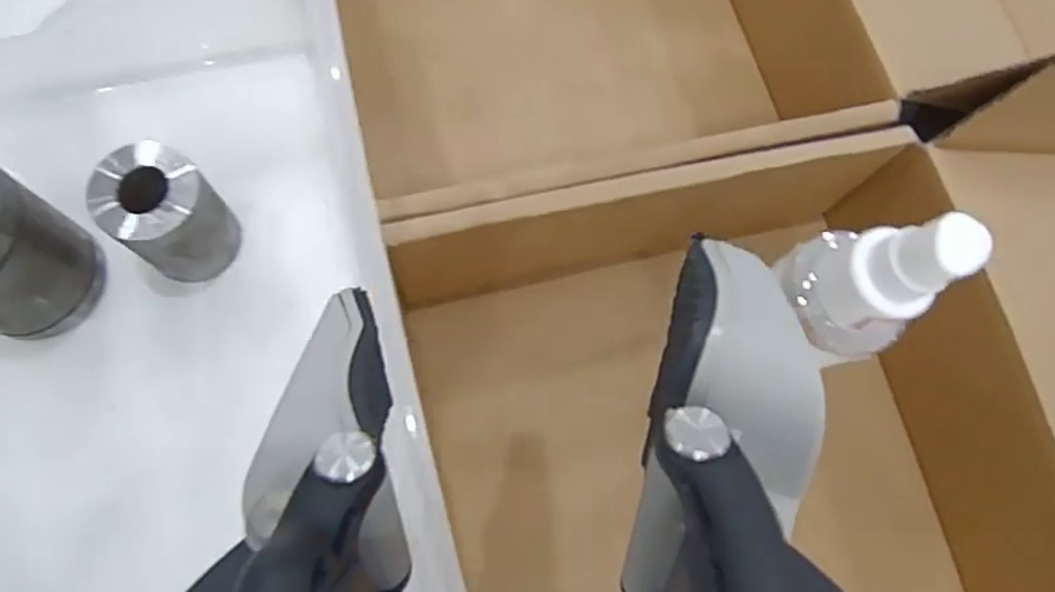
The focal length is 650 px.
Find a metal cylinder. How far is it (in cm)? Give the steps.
Position in the image: (147, 197)
Edge pixels: (136, 253), (196, 167)
Size in the image = √((196 - 136)² + (253 - 167)²) = 105 px
Real size ≈ 3.6 cm
Distance from the camera = focal length × real size / size in the image = 650 × 3.6 / 105 = 22.3 cm
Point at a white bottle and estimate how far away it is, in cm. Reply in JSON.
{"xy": [856, 290], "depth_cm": 17.5}
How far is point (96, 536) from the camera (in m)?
0.238
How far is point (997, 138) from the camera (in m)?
0.261
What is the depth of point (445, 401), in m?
0.265
